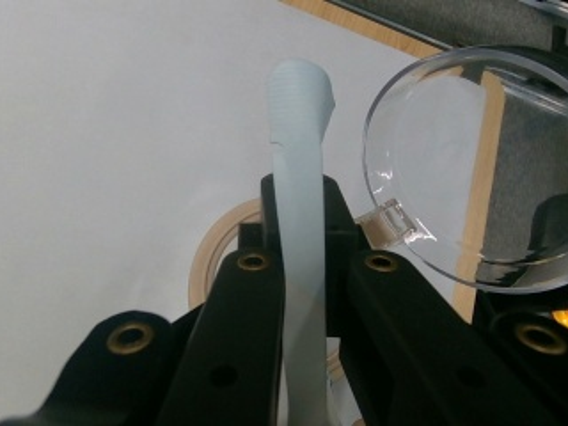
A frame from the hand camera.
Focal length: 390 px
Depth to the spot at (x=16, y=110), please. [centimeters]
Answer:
24.7 cm.
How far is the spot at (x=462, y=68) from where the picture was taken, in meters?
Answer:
0.114 m.
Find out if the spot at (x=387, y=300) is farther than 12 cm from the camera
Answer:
Nope.
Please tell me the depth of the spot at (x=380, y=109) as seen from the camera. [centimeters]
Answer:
13.2 cm.
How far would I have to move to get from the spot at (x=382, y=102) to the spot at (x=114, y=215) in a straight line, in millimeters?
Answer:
183 mm.
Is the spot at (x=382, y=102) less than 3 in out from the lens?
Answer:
Nope.
